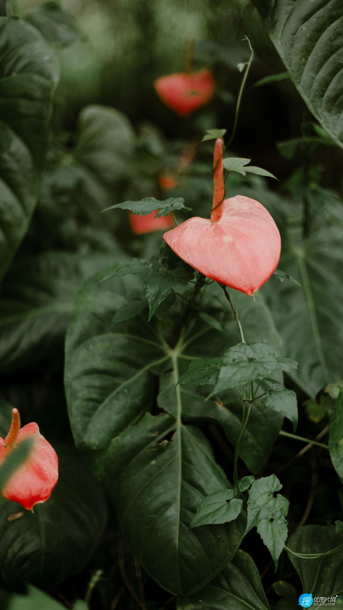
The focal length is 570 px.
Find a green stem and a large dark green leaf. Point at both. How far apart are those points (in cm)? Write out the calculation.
Green stem: pixel (241, 94), depth ≈ 49.5 cm
Large dark green leaf: pixel (148, 443), depth ≈ 45.6 cm
Gap across the image ≈ 30.5 cm
Depth gap = 49.5 - 45.6 = 3.9 cm
Straight-line distance = √(gap across the image² + depth gap²) = √(30.5² + 3.9²) = 30.7 cm
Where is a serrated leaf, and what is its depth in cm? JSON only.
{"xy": [268, 513], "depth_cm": 39.3}
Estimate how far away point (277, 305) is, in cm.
63.3
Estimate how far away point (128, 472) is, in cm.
45.0
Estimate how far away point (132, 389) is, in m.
0.48
